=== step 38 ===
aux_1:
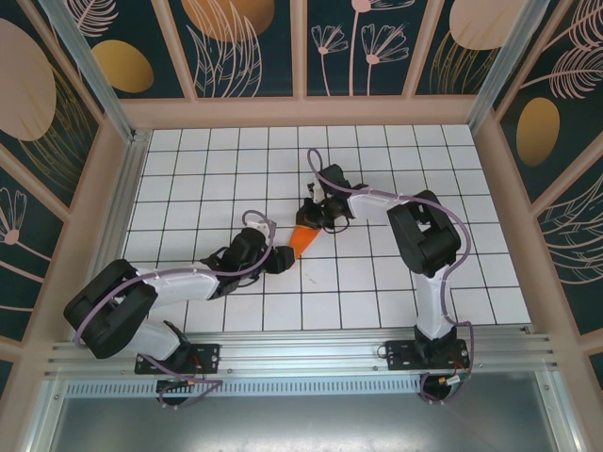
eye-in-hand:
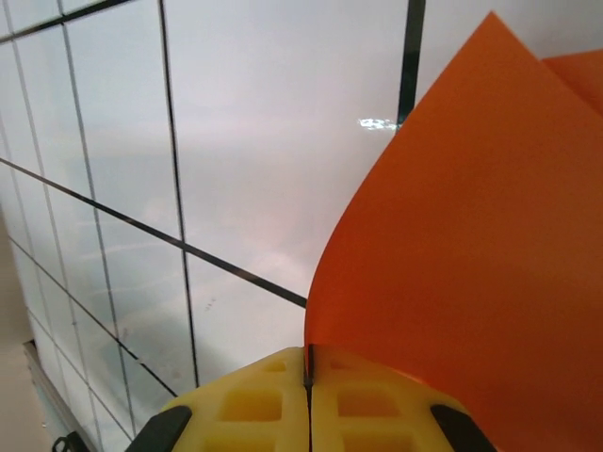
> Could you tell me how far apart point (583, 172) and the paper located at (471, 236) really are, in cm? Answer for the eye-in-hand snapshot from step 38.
2.3 cm
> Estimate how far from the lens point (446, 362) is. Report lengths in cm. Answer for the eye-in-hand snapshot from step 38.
9.2 cm
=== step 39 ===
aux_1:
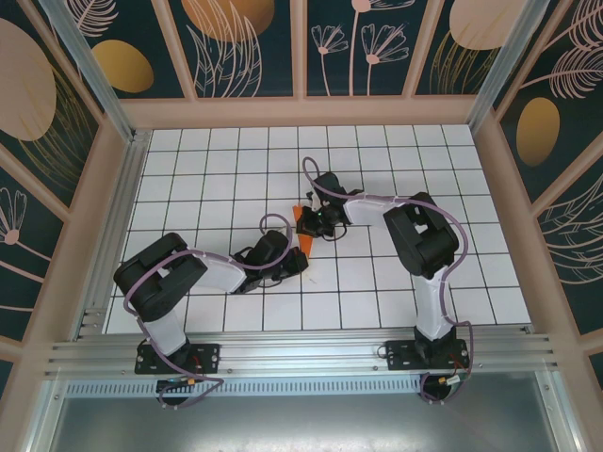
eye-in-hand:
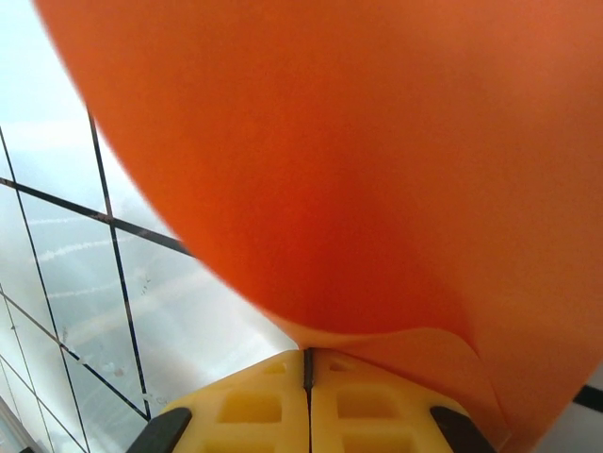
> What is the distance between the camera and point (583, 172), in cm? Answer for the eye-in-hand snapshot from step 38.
6.5 cm
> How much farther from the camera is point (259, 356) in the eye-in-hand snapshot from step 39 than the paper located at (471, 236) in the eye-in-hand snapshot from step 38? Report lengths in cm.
2.8 cm
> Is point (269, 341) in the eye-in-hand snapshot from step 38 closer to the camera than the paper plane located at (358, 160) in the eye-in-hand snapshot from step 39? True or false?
False
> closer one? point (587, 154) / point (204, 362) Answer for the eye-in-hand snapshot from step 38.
Point (587, 154)
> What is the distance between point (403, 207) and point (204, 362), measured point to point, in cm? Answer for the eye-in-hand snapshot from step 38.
13.5 cm
